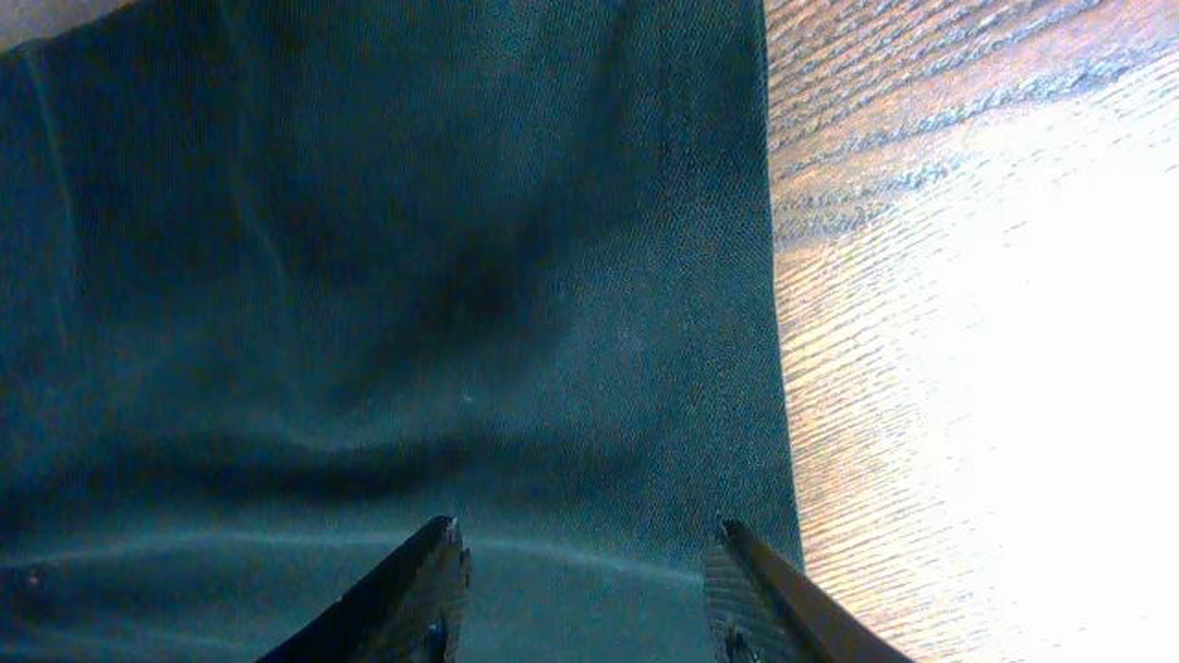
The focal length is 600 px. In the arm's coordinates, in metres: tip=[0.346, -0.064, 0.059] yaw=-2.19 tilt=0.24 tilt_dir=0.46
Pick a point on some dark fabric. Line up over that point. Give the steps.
Dark fabric: at (387, 279)
Going straight down, the gripper lands at: (640, 382)
Error right in the picture ≈ -0.070 m
Error up in the picture ≈ 0.025 m
Picture right, in the arm's axes = (cos(yaw), sin(yaw)) = (cos(-2.19), sin(-2.19)) = (-0.580, -0.814)
Picture up, in the arm's axes = (-sin(yaw), cos(yaw)) = (0.814, -0.580)
Move = error right · picture right + error up · picture up = -0.070 · (-0.580, -0.814) + 0.025 · (0.814, -0.580) = (0.061, 0.042) m
Goal = tip + move = (0.346, -0.064) + (0.061, 0.042) = (0.407, -0.022) m
Distance to move = √(0.061² + 0.042²) = 0.074 m
Lined up before the move (within 0.02 m)? 0.074 ≥ 0.02, so no
